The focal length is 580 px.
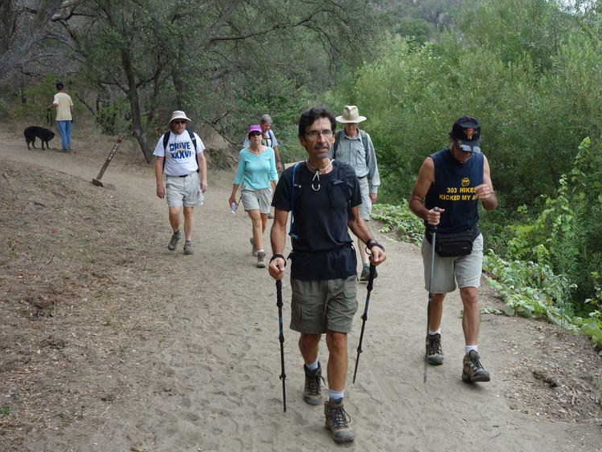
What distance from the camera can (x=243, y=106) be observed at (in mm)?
18745

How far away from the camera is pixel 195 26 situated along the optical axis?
48.8 feet

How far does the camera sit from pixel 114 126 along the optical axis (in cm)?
2039

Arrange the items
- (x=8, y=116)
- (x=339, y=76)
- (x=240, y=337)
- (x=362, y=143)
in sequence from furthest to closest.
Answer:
(x=339, y=76) → (x=8, y=116) → (x=362, y=143) → (x=240, y=337)

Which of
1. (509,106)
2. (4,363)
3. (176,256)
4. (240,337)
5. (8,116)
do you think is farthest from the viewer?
(8,116)

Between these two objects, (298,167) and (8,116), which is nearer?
(298,167)

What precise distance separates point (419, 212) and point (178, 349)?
260cm

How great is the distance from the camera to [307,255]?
3931mm

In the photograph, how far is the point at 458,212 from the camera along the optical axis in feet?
15.5

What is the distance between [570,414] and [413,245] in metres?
6.51

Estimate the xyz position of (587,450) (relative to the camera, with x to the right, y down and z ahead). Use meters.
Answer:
(1.99, 1.56, 4.02)

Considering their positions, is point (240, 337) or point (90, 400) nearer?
point (90, 400)

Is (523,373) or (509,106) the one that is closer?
(523,373)

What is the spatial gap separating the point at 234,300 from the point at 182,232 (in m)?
4.38

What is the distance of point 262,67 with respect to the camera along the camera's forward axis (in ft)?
59.2

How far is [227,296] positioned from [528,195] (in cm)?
1033

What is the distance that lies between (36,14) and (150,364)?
9704mm

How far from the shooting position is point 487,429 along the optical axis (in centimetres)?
419

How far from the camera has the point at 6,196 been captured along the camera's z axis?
10.0m

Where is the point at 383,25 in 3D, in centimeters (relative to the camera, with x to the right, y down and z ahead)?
(245, -600, 1721)

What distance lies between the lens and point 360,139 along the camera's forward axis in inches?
290

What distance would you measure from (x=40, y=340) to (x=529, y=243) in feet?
27.7

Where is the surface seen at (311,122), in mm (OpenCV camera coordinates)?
(67, -694, 3850)
